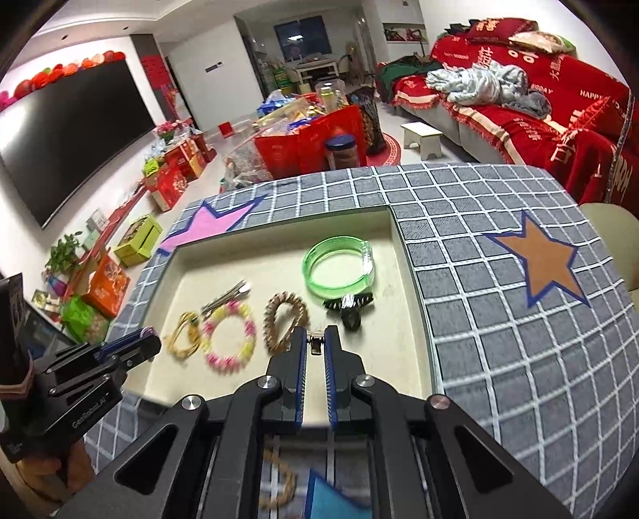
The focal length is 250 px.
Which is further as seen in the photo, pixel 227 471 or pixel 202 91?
pixel 202 91

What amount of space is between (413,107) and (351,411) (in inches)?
87.21

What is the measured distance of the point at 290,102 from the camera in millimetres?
828

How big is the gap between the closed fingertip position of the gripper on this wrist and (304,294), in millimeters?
114

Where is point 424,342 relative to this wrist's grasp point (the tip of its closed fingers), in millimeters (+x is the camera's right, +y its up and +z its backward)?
(79, -14, -30)

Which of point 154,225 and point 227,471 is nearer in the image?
point 227,471

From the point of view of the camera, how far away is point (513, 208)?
247 mm

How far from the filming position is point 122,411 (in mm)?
192

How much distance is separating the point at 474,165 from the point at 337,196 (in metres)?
0.253

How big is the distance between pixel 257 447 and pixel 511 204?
1.264ft

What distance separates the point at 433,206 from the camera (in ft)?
0.939

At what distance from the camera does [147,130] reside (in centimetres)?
191.6

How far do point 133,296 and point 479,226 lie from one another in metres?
0.511

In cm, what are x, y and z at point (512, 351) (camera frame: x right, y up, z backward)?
(17.0, -6.7, -15.0)

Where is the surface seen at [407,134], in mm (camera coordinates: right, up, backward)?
(659, 963, -1424)

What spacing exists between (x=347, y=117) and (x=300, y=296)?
0.655 metres

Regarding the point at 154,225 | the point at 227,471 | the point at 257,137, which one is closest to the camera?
the point at 227,471

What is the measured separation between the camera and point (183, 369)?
0.711 ft

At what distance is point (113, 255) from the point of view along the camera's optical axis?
4.506ft

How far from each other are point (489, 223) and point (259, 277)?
28.9 centimetres

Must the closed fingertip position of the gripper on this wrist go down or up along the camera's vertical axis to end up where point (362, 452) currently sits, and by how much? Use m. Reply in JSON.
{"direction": "down", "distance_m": 0.093}

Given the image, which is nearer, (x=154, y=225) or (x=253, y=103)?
(x=154, y=225)

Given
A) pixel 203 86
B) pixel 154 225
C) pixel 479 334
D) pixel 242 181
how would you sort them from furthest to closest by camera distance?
1. pixel 203 86
2. pixel 154 225
3. pixel 242 181
4. pixel 479 334

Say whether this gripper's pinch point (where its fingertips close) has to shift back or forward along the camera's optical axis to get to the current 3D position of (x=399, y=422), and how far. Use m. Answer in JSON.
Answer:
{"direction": "back", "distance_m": 0.071}

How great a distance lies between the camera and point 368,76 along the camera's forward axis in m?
3.850

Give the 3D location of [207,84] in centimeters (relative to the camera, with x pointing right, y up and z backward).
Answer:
(-192.6, 344.2, -317.2)

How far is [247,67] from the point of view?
10.311ft
